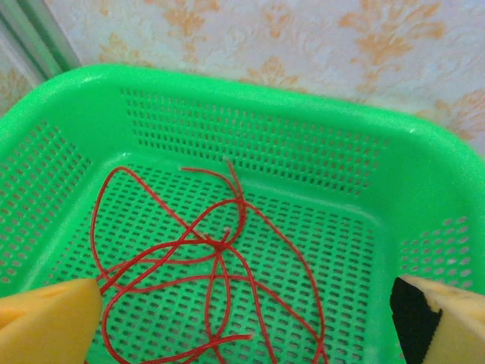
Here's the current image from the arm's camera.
How deep is the green basket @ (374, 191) relative to the fingertips, in the gripper's pointing direction? Tell me briefly.
=> It's 17 centimeters.
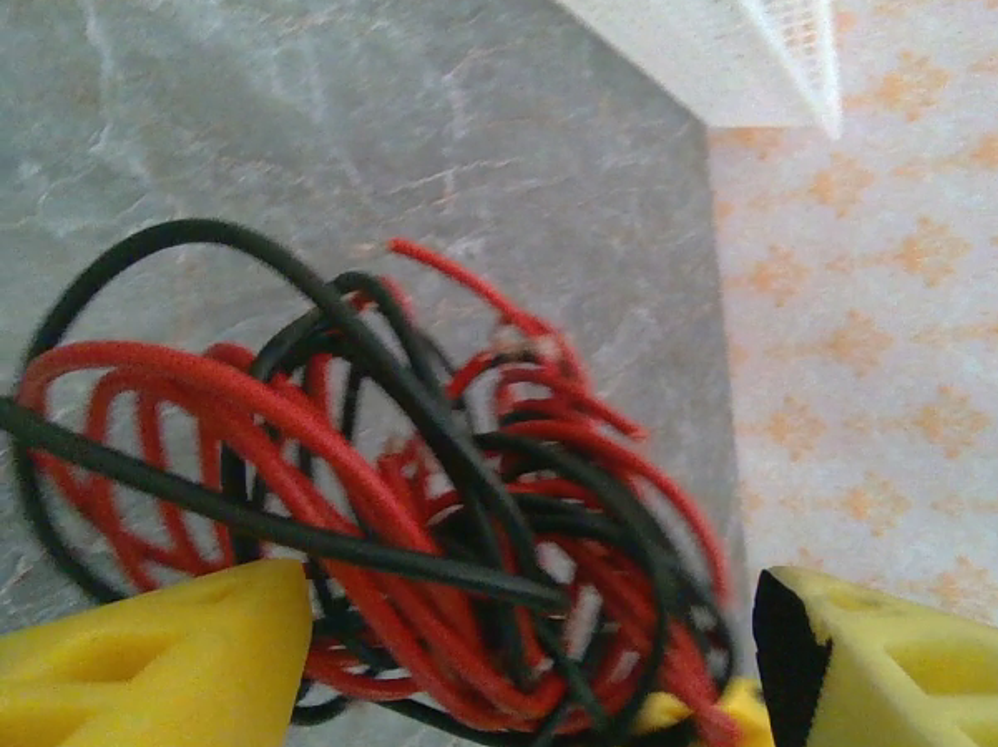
How deep is the white basket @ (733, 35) relative to the fingertips, in the gripper's pointing direction? Tell me briefly.
=> It's 33 centimeters.
